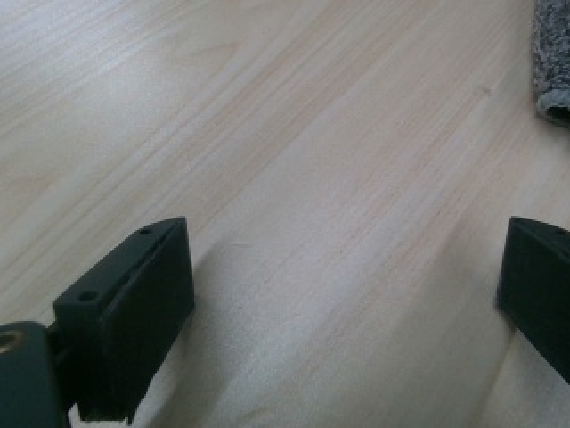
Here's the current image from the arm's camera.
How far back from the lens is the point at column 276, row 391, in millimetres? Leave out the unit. 94
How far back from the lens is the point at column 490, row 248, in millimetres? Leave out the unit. 108
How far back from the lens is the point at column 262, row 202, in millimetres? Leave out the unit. 119
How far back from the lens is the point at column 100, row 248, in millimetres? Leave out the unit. 114
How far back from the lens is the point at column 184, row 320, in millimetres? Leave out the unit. 97
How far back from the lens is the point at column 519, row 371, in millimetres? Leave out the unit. 93
